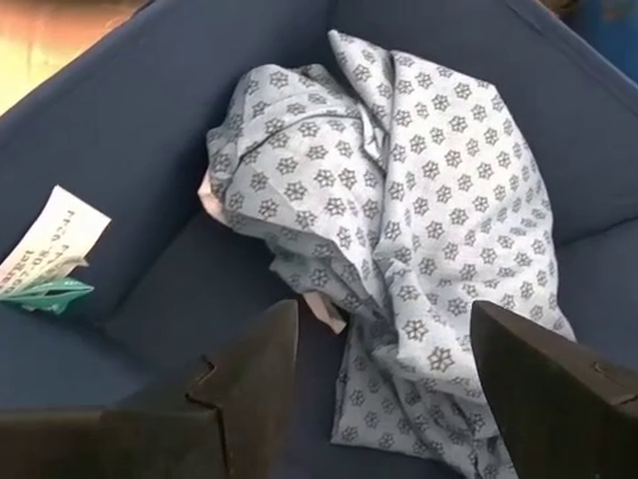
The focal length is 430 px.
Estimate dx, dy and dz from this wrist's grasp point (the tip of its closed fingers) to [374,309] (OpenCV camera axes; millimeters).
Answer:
(7, 14, 94)

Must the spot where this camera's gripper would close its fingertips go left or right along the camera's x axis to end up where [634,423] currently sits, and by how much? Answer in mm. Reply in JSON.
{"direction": "right", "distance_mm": 22}

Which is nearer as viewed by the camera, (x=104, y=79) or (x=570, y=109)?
(x=104, y=79)

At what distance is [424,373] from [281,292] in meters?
0.126

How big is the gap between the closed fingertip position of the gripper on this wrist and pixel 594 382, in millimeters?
52

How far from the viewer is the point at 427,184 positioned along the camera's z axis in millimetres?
218

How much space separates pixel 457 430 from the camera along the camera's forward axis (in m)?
0.229

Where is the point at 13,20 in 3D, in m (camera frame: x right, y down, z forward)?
(-0.190, -0.137, 0.282)

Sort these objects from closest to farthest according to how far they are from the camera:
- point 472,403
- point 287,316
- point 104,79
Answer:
point 287,316, point 104,79, point 472,403

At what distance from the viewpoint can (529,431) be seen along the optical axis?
7.6 centimetres

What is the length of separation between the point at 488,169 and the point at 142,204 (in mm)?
178

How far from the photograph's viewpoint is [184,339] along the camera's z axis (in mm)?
244

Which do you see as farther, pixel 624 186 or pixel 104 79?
pixel 624 186

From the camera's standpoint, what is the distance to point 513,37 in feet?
0.794

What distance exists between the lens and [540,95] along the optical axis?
0.253 m

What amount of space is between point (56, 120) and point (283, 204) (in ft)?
0.282

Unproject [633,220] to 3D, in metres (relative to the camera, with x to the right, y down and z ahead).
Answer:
(0.212, -0.013, 0.272)

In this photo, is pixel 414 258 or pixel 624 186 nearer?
pixel 414 258

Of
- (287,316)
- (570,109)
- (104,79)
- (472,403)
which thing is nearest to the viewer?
(287,316)

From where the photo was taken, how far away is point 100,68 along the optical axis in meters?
0.148

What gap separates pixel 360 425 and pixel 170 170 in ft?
0.554

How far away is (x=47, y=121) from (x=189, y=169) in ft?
0.307

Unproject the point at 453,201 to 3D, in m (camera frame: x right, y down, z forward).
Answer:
(0.072, -0.020, 0.223)

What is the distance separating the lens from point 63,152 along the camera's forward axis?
0.151 metres

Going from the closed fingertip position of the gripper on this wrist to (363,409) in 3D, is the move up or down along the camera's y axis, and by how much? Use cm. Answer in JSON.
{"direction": "down", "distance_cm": 7.6}

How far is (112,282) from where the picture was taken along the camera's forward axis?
0.719ft
